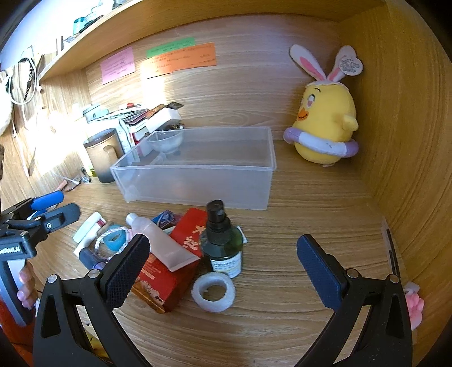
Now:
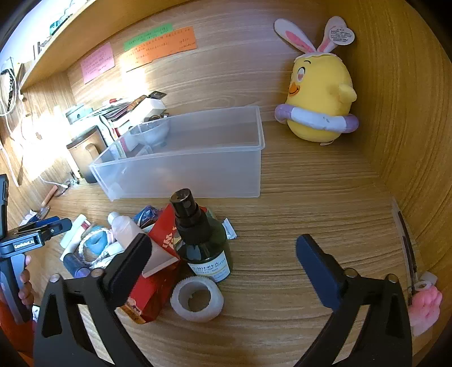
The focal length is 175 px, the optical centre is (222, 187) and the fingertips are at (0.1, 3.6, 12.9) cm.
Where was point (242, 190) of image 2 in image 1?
[252, 203]
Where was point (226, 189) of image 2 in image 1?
[238, 201]
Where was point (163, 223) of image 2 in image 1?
[182, 226]
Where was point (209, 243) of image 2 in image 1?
[229, 245]
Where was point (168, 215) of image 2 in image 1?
[187, 220]
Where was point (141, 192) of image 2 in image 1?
[158, 197]
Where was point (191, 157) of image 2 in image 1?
[208, 171]
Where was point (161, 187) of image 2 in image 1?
[177, 194]
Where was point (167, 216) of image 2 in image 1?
[186, 221]
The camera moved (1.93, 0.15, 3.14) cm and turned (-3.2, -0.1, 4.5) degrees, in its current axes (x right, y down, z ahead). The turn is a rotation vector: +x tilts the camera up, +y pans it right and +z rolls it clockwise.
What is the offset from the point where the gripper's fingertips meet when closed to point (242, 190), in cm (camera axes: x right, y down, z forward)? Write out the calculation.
In image 1: (252, 203)
Lens distortion: small
With the camera's turn undone = (252, 203) rotated by (3.2, 0.1, -4.5) degrees = (253, 191)
Shift in x = 253 − 242 = 11 px
Pixels from centre = 253 − 222 = 31 px
Depth = (focal length × move right − pixels from centre × move ahead) / shift = (175 × 1.93 − 31 × 3.14) / 11 = (337.75 − 97.34) / 11 = 240.41 / 11 = 21.9 cm
Right of the camera = (x − centre x) × depth / focal length = (242 − 222) × 21.9 / 175 = 2.5 cm
Down from the camera = (y − centre y) × depth / focal length = (190 − 187) × 21.9 / 175 = 0.4 cm
Offset = (right, down, depth) − fingertips = (2.5, 0.4, 21.9) − (0.1, 3.6, 12.9) = (2.4, -3.2, 9.0) cm
Between the fingers? no
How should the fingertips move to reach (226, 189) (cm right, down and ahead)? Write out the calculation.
In image 1: (238, 201)
Lens distortion: small
With the camera's turn undone = (238, 201) rotated by (3.2, 0.1, -4.5) degrees = (239, 190)
Shift in x = 239 − 226 = 13 px
Pixels from centre = 239 − 222 = 17 px
Depth = (focal length × move right − pixels from centre × move ahead) / shift = (175 × 1.93 − 17 × 3.14) / 13 = (337.75 − 53.38) / 13 = 284.37 / 13 = 21.9 cm
Right of the camera = (x − centre x) × depth / focal length = (226 − 222) × 21.9 / 175 = 0.5 cm
Down from the camera = (y − centre y) × depth / focal length = (189 − 187) × 21.9 / 175 = 0.3 cm
Offset = (right, down, depth) − fingertips = (0.5, 0.3, 21.9) − (0.1, 3.6, 12.9) = (0.4, -3.3, 9.0) cm
Between the fingers? no
